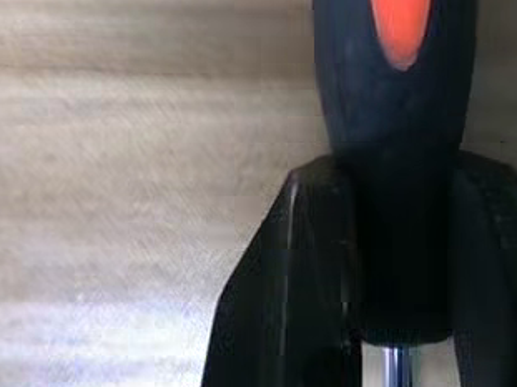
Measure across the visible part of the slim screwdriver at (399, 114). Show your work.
True span: about 2.0 cm
Endpoints: (324, 117), (463, 113)
Apparent span = sqrt((463 - 324)^2 + (117 - 113)^2) = 139 px
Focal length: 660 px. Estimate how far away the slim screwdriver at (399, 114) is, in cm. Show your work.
Distance from the camera = focal length * true span / apparent span = 660 * 2.0 / 139 = 9.5 cm
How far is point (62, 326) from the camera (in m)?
0.112
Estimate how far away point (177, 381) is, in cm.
11.3
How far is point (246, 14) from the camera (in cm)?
11.0
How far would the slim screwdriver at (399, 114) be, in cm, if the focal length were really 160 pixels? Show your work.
Distance from the camera = focal length * true span / apparent span = 160 * 2.0 / 139 = 2.3 cm
